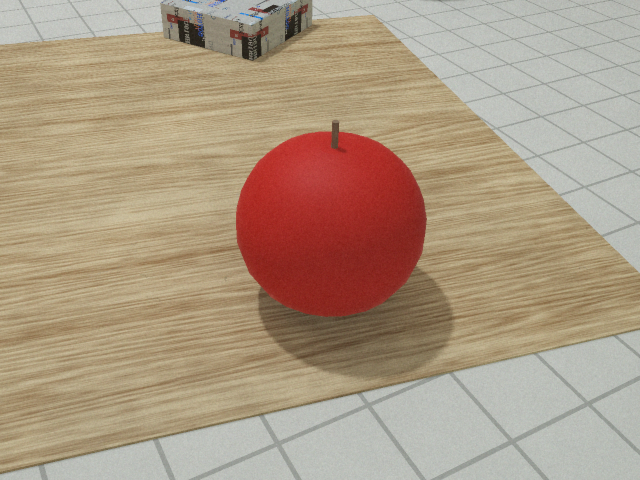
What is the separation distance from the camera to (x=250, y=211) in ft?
0.81

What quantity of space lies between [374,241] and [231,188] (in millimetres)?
131

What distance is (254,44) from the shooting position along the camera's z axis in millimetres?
468

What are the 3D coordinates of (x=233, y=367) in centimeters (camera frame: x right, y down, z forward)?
(-3.2, 4.7, 25.4)

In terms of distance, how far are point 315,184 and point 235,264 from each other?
0.08 metres

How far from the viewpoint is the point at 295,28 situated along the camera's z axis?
0.51 metres

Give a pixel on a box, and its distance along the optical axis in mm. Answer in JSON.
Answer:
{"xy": [235, 24], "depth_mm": 463}

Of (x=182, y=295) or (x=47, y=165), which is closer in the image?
(x=182, y=295)

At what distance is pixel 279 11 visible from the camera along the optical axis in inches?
18.97

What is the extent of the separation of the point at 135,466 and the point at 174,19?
13.87 inches

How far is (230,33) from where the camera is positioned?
469mm

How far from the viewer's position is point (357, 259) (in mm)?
236

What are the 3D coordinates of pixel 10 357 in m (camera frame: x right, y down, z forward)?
(-0.113, 0.043, 0.254)

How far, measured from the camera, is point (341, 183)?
0.24 metres

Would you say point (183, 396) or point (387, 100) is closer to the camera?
point (183, 396)

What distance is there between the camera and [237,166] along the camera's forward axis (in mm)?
365

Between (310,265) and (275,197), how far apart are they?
26 millimetres

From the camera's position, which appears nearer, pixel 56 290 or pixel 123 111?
pixel 56 290
